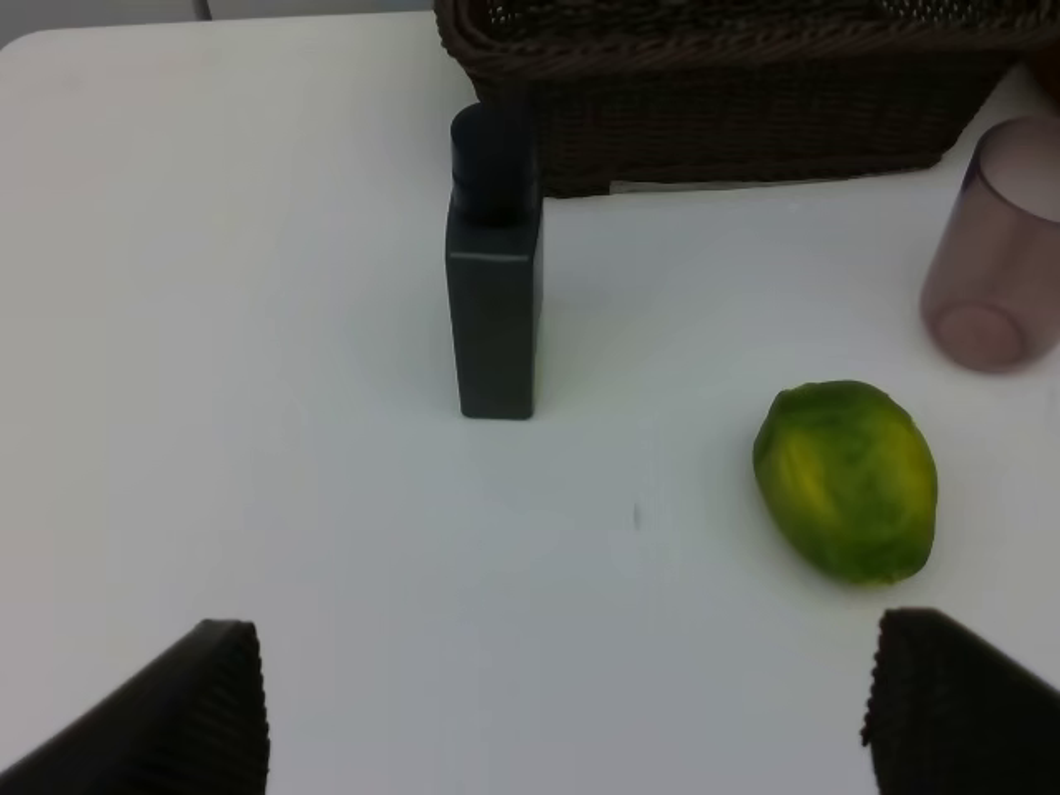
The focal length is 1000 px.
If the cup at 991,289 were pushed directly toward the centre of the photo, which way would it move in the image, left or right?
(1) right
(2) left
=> 2
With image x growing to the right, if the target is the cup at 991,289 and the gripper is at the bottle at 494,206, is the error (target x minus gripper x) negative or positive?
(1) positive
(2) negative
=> 1
